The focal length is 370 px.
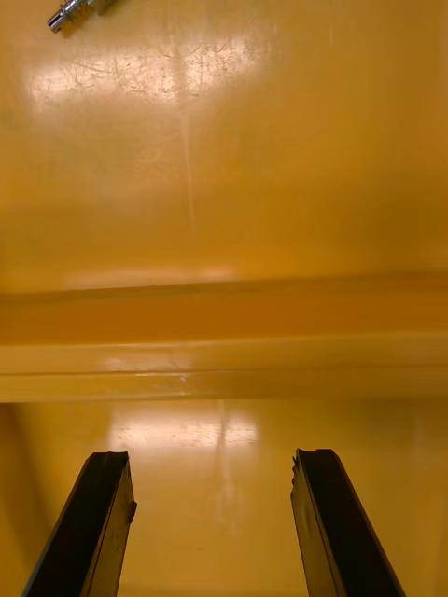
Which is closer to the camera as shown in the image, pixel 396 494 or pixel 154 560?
pixel 396 494

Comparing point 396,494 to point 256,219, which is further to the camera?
point 396,494

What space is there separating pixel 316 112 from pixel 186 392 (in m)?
0.149

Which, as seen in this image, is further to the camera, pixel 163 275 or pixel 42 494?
pixel 42 494

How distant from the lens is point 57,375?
0.170 metres

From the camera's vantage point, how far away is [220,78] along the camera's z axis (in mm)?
180

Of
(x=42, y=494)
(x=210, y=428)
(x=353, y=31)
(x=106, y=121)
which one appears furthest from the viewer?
(x=42, y=494)

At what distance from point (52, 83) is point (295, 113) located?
12.6cm

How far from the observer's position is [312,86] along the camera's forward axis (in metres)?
0.177

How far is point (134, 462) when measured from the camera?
26.3 centimetres

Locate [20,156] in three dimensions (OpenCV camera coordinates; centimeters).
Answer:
(-10.9, -7.4, 20.3)

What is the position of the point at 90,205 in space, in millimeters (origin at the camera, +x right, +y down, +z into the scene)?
(-71, -48, 207)

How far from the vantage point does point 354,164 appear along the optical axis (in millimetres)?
186

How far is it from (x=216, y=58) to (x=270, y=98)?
0.033m

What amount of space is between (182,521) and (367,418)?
0.527 feet

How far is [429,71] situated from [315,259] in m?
0.103

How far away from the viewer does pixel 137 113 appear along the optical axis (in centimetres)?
18.9

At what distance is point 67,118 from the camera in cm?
19.4

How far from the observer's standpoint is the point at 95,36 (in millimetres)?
180

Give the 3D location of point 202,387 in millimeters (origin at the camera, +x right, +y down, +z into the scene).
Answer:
(-6, 44, 163)

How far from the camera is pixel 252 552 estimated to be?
27.8cm

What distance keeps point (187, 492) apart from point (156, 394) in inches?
5.60

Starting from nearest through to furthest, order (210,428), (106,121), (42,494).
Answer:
1. (106,121)
2. (210,428)
3. (42,494)
